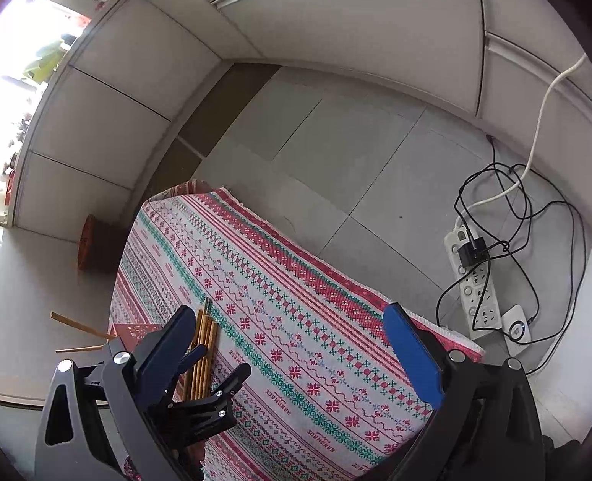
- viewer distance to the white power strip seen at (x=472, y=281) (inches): 13.3
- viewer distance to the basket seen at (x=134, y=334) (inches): 11.6
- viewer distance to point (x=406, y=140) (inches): 18.9
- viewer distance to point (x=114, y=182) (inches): 34.6
